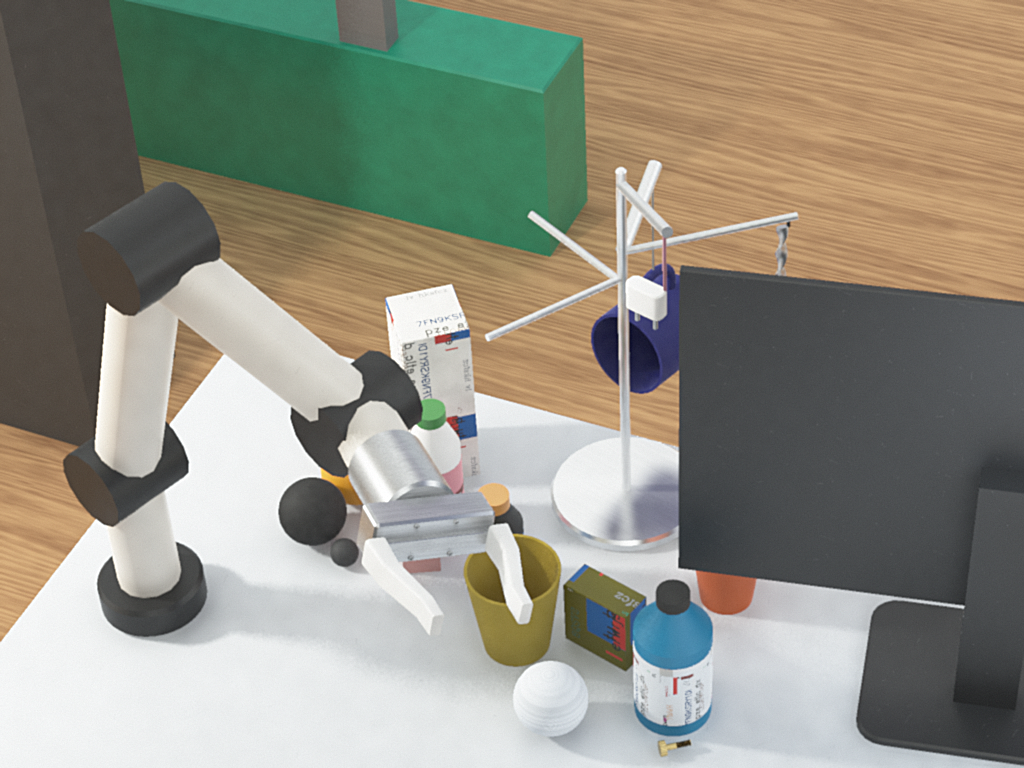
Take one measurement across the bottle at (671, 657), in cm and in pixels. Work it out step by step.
Real span ≈ 6.9 cm
Edges: (633, 657), (712, 657)
Apparent span = 712 - 633 = 79 px
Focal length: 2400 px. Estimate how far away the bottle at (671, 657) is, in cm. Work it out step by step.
Depth = focal length × real span / apparent span = 2400 × 6.9 / 79 = 209.6 cm
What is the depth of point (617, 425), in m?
3.815
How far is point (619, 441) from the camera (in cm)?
240.7
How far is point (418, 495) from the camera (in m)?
1.927
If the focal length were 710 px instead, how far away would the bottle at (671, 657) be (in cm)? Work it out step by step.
Depth = focal length × real span / apparent span = 710 × 6.9 / 79 = 62.0 cm
